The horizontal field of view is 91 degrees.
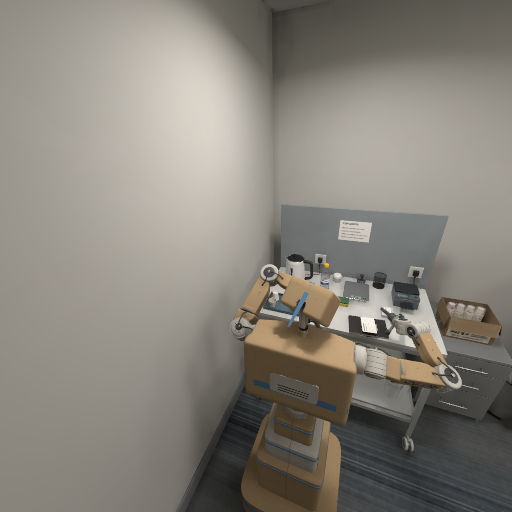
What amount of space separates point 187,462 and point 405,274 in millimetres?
1832

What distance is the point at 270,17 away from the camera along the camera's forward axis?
5.378 ft

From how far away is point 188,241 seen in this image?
1140mm

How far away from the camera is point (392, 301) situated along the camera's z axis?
1.688 metres

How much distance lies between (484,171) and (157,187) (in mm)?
1973

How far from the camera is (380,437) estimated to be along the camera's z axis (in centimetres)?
173.3

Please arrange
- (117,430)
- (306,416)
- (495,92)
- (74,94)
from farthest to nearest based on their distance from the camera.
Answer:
(495,92)
(306,416)
(117,430)
(74,94)

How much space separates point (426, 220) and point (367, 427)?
58.76 inches

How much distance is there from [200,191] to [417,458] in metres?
2.111

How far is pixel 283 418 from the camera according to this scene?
115.2 cm

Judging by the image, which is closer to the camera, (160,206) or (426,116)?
(160,206)

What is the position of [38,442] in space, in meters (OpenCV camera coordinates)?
(-0.565, 0.485, 0.653)

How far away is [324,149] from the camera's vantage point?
1.894 metres

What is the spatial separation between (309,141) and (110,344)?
1816mm

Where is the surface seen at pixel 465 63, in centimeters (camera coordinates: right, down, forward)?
(119.5, -109.8, 143.4)

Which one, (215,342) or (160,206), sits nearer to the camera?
(160,206)

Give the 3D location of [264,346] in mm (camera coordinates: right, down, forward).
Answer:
(32, 345, 959)

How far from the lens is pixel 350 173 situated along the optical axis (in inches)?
74.83

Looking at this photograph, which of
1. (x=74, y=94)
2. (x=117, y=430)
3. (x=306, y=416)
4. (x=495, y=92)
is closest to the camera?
(x=74, y=94)

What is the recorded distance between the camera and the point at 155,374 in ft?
3.449

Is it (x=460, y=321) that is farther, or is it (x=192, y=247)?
(x=460, y=321)

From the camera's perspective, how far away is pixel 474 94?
147.5 centimetres

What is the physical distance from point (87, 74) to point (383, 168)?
1789 mm
